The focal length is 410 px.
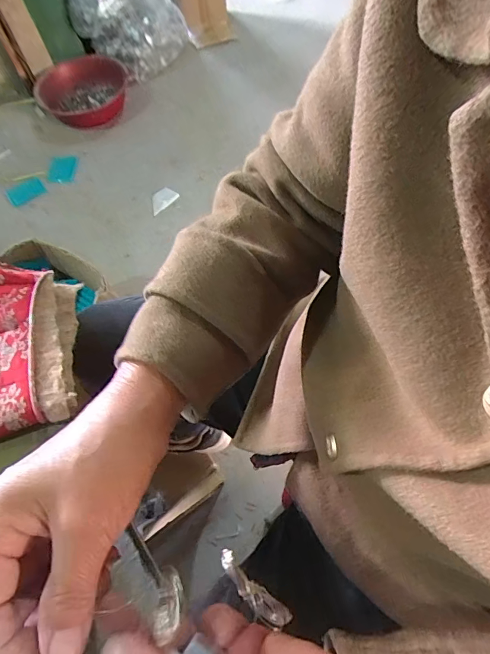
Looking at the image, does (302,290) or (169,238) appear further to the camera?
(169,238)

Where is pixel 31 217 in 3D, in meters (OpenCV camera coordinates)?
(-0.729, -0.373, 1.393)

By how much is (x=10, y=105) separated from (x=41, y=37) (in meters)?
0.298

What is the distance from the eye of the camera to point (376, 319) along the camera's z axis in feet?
0.669

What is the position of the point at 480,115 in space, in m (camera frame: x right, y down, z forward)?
(0.062, -0.055, 0.107)

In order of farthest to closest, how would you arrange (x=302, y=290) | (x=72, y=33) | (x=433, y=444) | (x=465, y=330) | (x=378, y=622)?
(x=72, y=33) → (x=378, y=622) → (x=302, y=290) → (x=433, y=444) → (x=465, y=330)

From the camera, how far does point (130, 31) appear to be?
5.303 ft

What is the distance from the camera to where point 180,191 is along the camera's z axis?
142.3cm

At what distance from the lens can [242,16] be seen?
74.85 inches

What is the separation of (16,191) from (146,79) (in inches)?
28.42

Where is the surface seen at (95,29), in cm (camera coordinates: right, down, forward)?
(-57.9, -114.7, 157.9)

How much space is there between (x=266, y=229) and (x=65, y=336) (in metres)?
0.213

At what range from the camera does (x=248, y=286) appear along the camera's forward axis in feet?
0.862

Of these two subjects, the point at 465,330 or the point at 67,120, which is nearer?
the point at 465,330

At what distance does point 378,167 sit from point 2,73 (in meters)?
1.905

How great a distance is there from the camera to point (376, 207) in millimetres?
182

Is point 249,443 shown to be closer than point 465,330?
No

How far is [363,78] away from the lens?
171mm

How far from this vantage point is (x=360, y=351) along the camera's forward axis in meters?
0.262

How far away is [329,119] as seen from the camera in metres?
0.232

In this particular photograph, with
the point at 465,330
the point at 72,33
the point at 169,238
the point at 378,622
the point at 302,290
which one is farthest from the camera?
the point at 72,33

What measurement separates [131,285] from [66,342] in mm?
812

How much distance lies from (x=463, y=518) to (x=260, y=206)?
213mm
